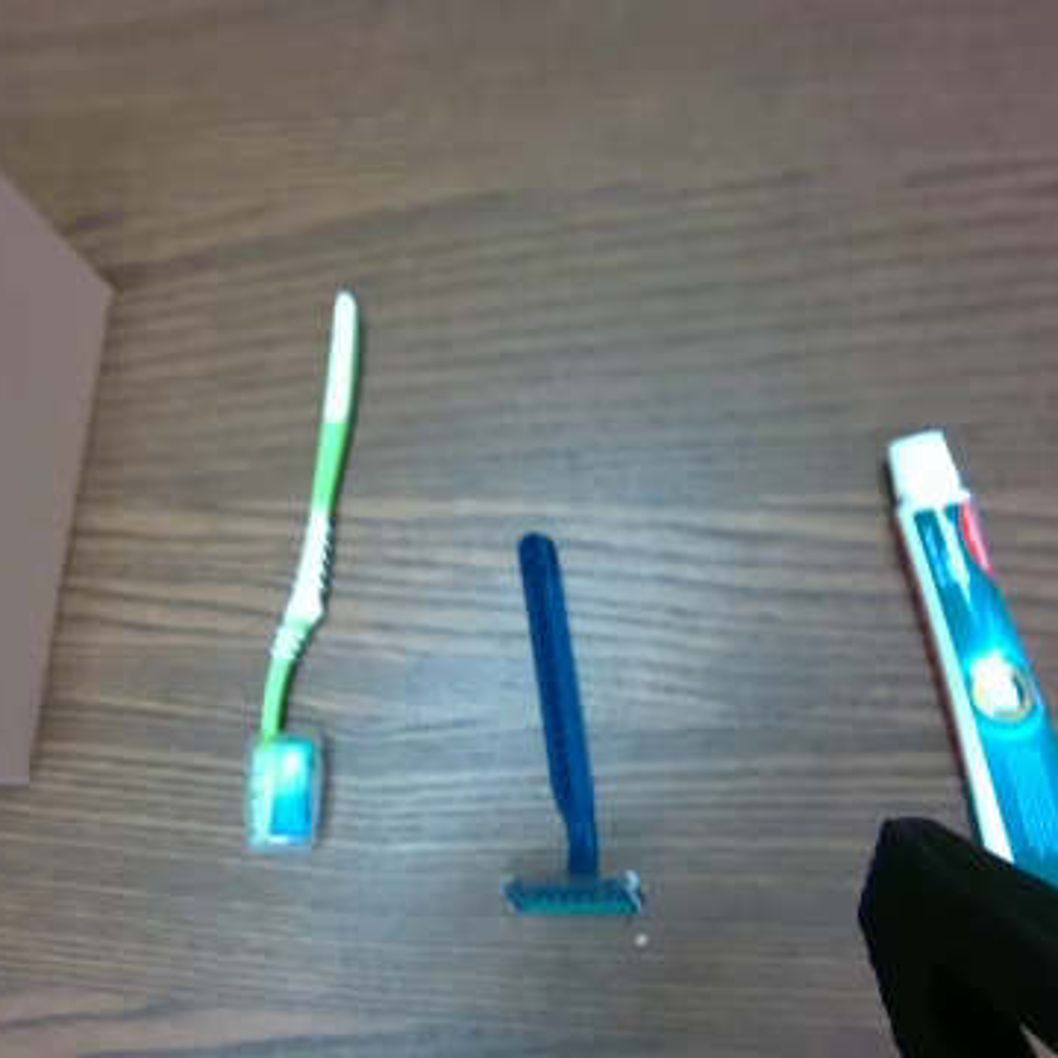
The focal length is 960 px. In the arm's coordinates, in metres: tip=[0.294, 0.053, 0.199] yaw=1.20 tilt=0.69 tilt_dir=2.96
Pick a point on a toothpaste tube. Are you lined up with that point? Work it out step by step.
Toothpaste tube: at (997, 692)
Going straight down, the gripper lands at: (501, 805)
Error right in the image: about 0.139 m
Error up in the image: about 0.032 m
Image right, in the arm's axes = (cos(yaw), sin(yaw)) = (cos(1.20), sin(1.20)) = (0.362, 0.932)
Image up, in the arm's axes = (-sin(yaw), cos(yaw)) = (-0.932, 0.362)
Move = error right * image right + error up * image up = 0.139 * (0.362, 0.932) + 0.032 * (-0.932, 0.362) = (0.020, 0.141) m
Target = tip + move = (0.294, 0.053) + (0.020, 0.141) = (0.314, 0.194) m
Distance to move = sqrt(0.020^2 + 0.141^2) = 0.142 m
Lined up (within 0.02 m)? 0.142 >= 0.02, so no
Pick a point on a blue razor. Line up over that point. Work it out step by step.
Blue razor: at (559, 733)
Going straight down, the gripper lands at: (501, 805)
Error right in the image: about 0.018 m
Error up in the image: about 0.022 m
Image right, in the arm's axes = (cos(yaw), sin(yaw)) = (cos(1.20), sin(1.20)) = (0.362, 0.932)
Image up, in the arm's axes = (-sin(yaw), cos(yaw)) = (-0.932, 0.362)
Move = error right * image right + error up * image up = 0.018 * (0.362, 0.932) + 0.022 * (-0.932, 0.362) = (-0.014, 0.025) m
Target = tip + move = (0.294, 0.053) + (-0.014, 0.025) = (0.280, 0.078) m
Distance to move = sqrt((-0.014)^2 + 0.025^2) = 0.029 m
Lined up to begin with (within 0.02 m)? 0.029 >= 0.02, so no
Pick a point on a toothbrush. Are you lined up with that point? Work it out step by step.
Toothbrush: at (312, 574)
Going straight down, the gripper lands at: (501, 805)
Error right in the image: about -0.062 m
Error up in the image: about 0.073 m
Image right, in the arm's axes = (cos(yaw), sin(yaw)) = (cos(1.20), sin(1.20)) = (0.362, 0.932)
Image up, in the arm's axes = (-sin(yaw), cos(yaw)) = (-0.932, 0.362)
Move = error right * image right + error up * image up = -0.062 * (0.362, 0.932) + 0.073 * (-0.932, 0.362) = (-0.090, -0.031) m
Target = tip + move = (0.294, 0.053) + (-0.090, -0.031) = (0.204, 0.022) m
Distance to move = sqrt((-0.090)^2 + (-0.031)^2) = 0.095 m
Lined up (within 0.02 m)? 0.095 >= 0.02, so no
